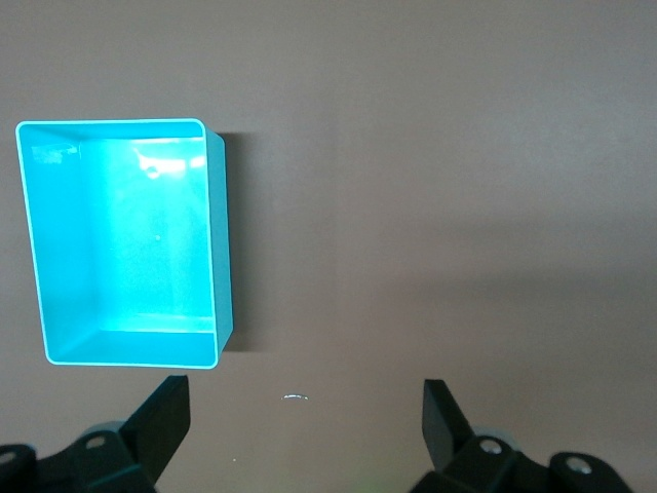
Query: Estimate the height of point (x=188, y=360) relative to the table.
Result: around 9.0 cm
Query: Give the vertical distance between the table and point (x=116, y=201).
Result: around 0.0 cm
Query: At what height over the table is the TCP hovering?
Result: around 43.7 cm
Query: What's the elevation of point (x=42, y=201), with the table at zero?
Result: around 7.1 cm
